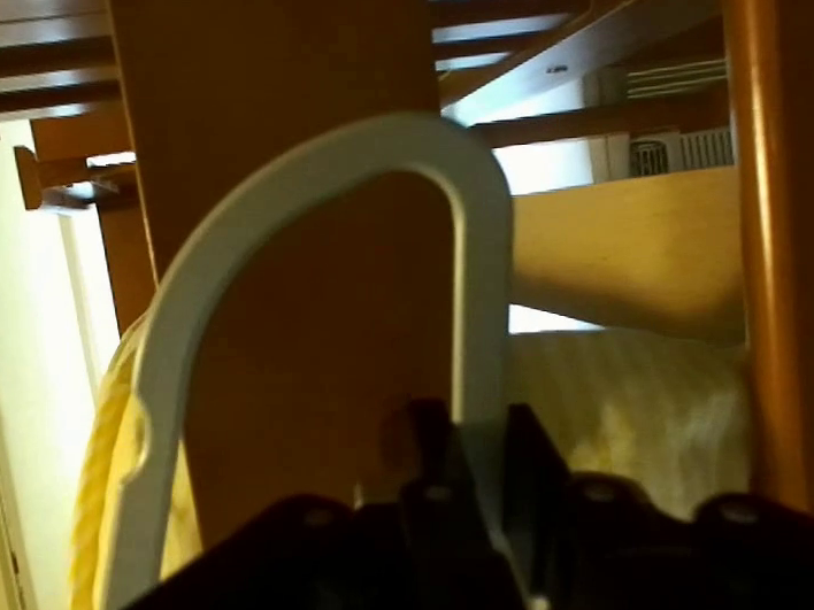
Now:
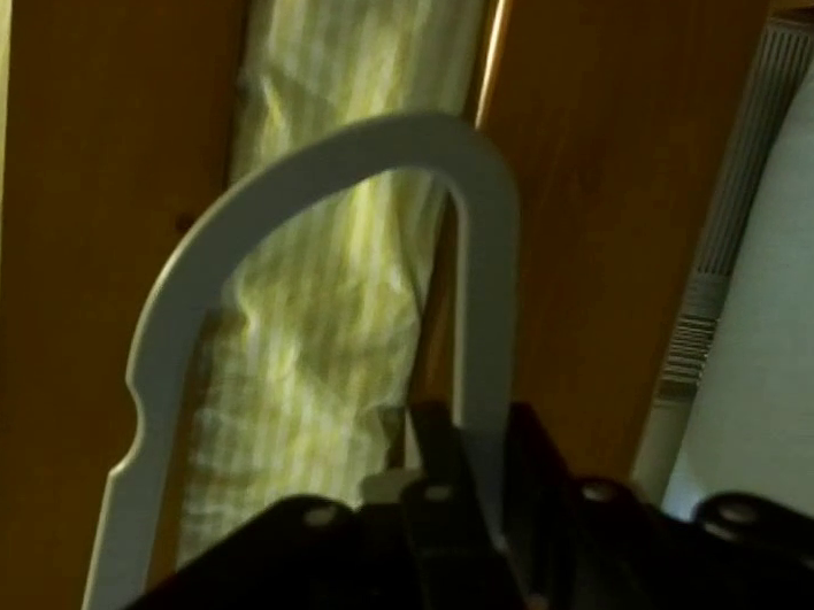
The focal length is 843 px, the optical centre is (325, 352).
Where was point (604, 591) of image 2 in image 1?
on the gripper
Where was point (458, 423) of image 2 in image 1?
on the gripper
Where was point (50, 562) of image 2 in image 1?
out of view
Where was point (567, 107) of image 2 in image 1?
out of view
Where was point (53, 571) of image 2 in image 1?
out of view
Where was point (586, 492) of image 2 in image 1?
on the gripper
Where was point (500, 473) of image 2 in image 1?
on the gripper
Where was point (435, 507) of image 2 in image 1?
on the gripper
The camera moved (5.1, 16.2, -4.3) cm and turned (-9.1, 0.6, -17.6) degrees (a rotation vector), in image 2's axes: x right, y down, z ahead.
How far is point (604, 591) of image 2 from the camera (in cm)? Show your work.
Same point in image 1: it moves with the camera, so can't triangulate
Estimated depth ≈ 10.8 cm
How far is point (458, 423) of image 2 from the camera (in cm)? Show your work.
Same point in image 1: it moves with the camera, so can't triangulate
Estimated depth ≈ 15.4 cm
